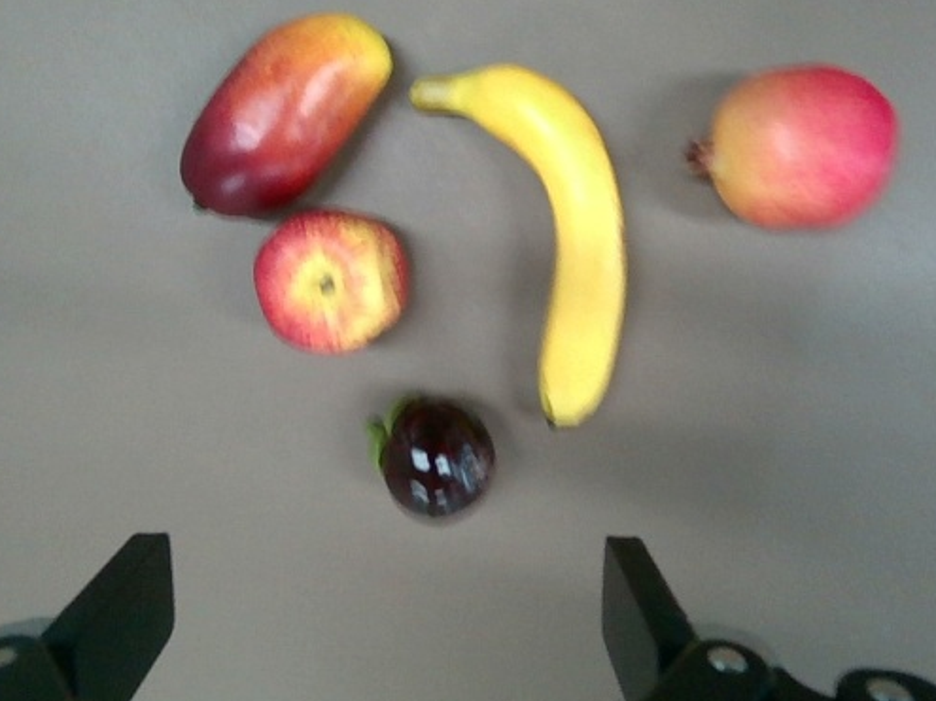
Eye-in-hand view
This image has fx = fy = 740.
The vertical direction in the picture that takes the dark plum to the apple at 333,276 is up.
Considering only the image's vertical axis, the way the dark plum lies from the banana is down.
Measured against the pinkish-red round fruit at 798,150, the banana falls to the left in the image.
